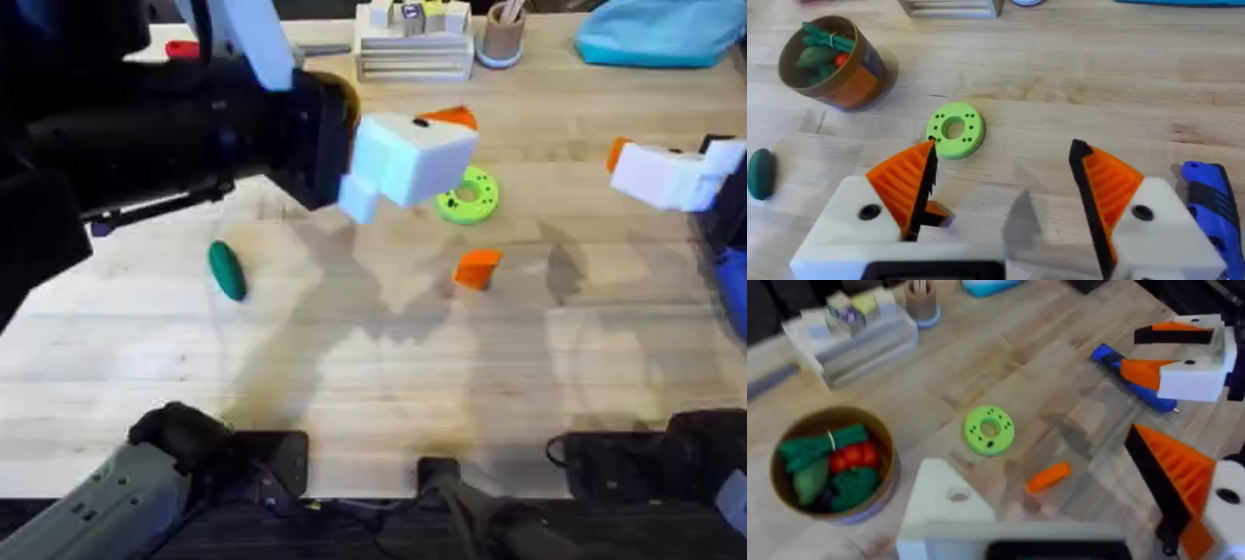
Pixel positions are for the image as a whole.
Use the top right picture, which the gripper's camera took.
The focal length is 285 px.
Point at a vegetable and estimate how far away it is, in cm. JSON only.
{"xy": [759, 172], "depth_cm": 46.7}
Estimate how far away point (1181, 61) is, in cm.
40.8
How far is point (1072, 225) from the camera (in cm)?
36.2
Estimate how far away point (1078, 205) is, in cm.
36.9
